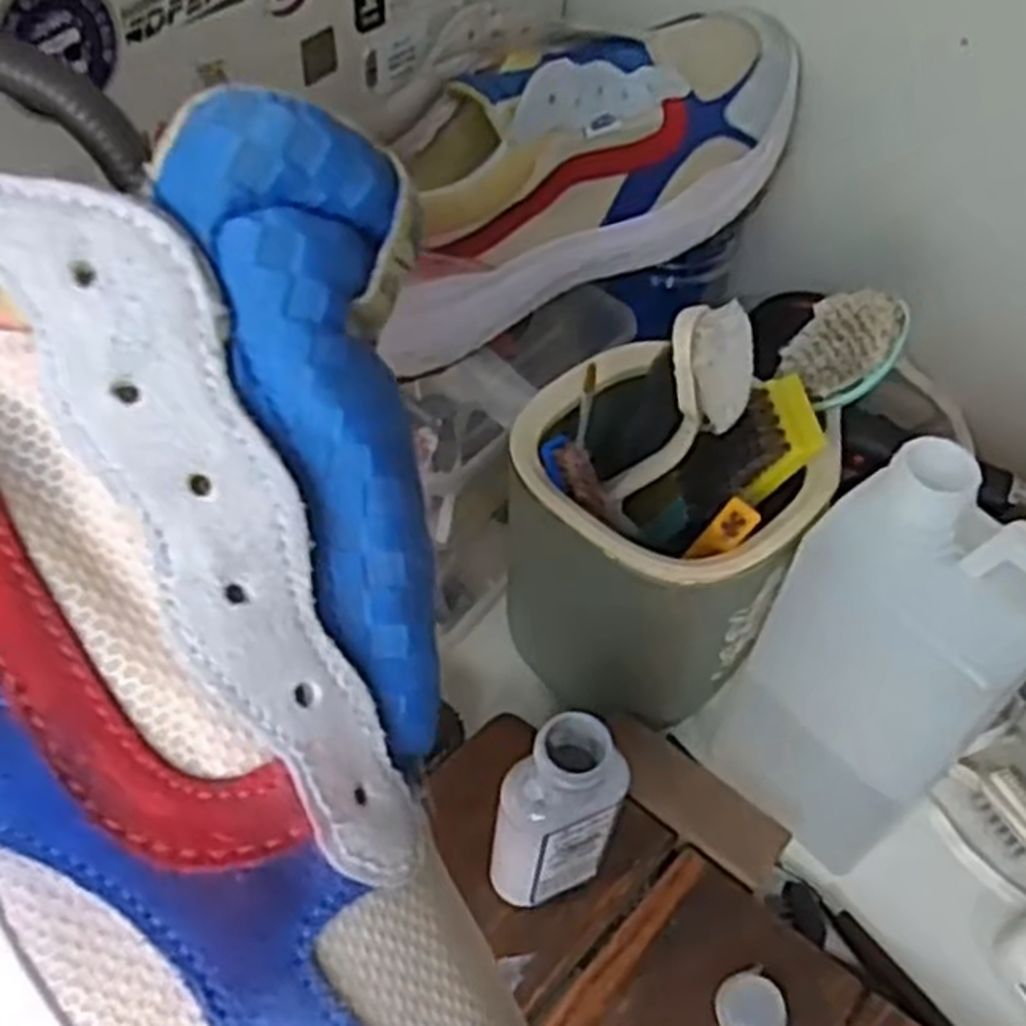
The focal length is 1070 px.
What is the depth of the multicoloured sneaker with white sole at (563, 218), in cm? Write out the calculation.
Edges: (397, 296), (797, 107)
Physical span ≈ 21.7 cm
Span in pixels = √((797 - 397)² + (296 - 107)²) = 442 px
Distance from the camera = focal length · physical span / span in pixels = 1070 · 21.7 / 442 = 52.5 cm
